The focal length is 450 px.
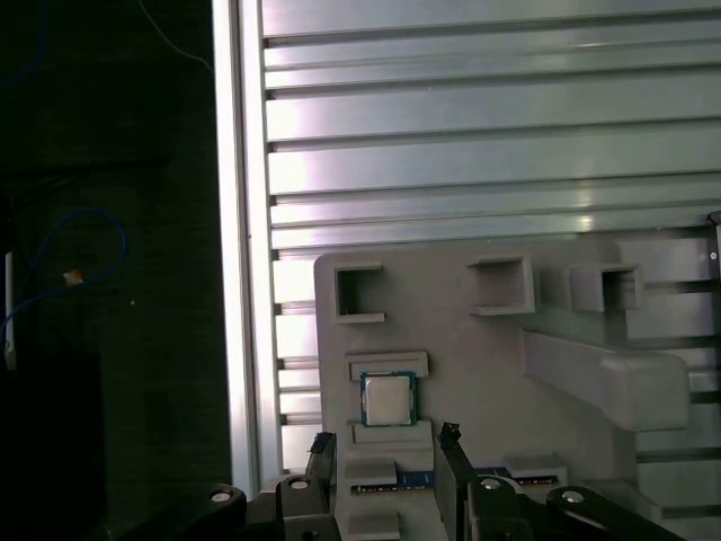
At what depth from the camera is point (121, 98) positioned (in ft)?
4.04

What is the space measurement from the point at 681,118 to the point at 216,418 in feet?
3.86

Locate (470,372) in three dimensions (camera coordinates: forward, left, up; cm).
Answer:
(31.6, -7.9, -6.8)

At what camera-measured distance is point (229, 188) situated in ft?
1.09

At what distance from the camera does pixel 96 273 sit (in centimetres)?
121.7

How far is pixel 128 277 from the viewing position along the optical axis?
1.21 m

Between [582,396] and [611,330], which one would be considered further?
[611,330]

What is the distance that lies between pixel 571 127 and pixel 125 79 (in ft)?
4.23

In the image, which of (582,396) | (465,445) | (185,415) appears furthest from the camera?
(185,415)

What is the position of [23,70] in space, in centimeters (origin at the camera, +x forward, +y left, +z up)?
(124.8, 94.9, 58.3)

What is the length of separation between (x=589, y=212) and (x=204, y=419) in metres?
1.13

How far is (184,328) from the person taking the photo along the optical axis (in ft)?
3.95

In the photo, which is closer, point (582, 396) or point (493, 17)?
point (582, 396)

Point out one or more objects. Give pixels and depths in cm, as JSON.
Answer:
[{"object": "grey moulded fixture", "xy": [483, 362], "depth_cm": 31.6}, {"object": "cpu", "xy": [386, 398], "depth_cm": 30.3}]

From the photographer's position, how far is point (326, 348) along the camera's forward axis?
12.63 inches

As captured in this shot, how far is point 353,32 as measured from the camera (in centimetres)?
33.4

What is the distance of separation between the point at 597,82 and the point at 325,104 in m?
0.20

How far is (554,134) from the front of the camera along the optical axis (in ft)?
1.07
